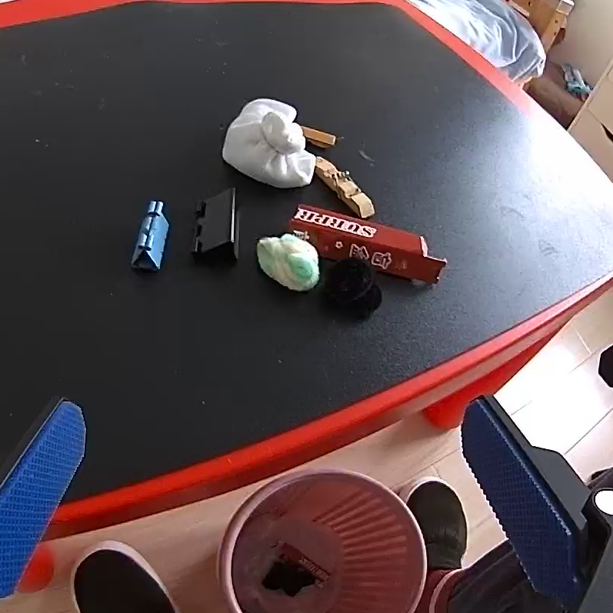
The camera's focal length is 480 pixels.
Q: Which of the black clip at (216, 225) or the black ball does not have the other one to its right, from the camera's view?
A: the black ball
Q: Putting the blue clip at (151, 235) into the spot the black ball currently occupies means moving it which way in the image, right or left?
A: right
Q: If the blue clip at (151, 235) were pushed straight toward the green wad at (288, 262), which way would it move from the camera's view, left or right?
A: right
